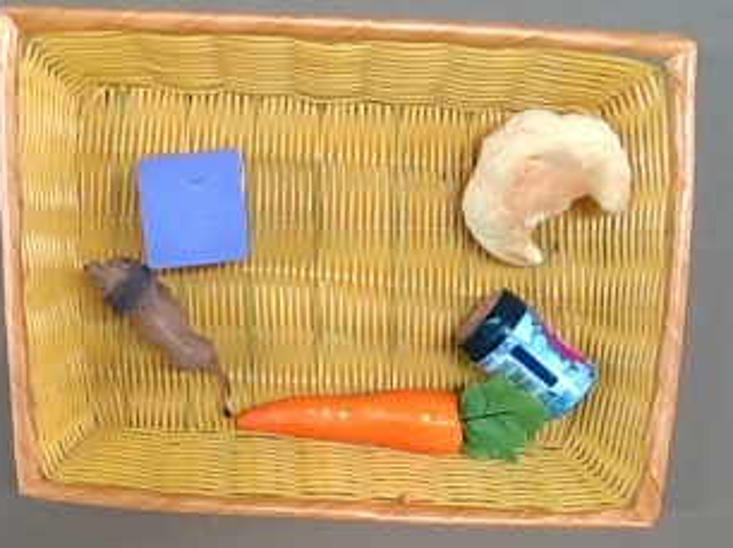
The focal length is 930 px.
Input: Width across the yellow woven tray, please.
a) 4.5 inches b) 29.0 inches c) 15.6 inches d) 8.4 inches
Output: c
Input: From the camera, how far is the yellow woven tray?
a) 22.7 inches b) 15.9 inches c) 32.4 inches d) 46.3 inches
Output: a
